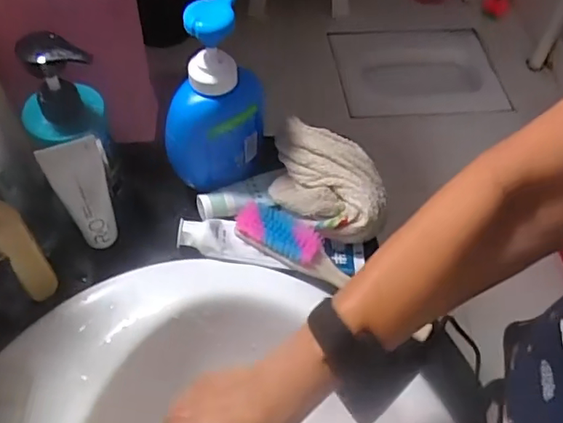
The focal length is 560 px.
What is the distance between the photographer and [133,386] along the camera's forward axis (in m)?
0.537

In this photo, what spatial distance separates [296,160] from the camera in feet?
1.957

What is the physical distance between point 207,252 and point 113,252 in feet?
0.333

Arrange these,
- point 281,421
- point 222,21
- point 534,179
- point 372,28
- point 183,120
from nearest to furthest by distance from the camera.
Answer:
point 534,179
point 281,421
point 222,21
point 183,120
point 372,28

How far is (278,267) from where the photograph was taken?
0.584m

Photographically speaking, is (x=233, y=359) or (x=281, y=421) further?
(x=233, y=359)

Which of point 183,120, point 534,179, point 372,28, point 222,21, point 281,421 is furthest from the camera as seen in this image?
point 372,28

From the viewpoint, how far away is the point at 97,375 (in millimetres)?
521

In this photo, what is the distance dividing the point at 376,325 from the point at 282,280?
9.23 inches

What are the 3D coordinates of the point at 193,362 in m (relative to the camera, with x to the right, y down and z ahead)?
(-0.088, 0.151, 0.565)

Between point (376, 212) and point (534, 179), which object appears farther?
point (376, 212)

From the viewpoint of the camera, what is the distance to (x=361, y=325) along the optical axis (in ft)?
1.194

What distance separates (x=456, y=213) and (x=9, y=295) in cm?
39.2

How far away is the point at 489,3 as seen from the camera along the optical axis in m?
2.385

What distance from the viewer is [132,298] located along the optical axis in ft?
1.829

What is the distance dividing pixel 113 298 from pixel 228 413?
0.211 metres

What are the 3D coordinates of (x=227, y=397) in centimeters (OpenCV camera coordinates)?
(-3.9, 13.4, 40.8)

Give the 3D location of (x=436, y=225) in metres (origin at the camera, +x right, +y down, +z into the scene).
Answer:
(0.095, 0.009, 0.346)

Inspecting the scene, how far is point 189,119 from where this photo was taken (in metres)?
0.554

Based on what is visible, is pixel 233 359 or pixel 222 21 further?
pixel 233 359

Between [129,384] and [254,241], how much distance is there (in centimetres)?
18.4

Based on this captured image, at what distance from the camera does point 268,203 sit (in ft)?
2.036

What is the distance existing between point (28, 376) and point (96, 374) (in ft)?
0.189
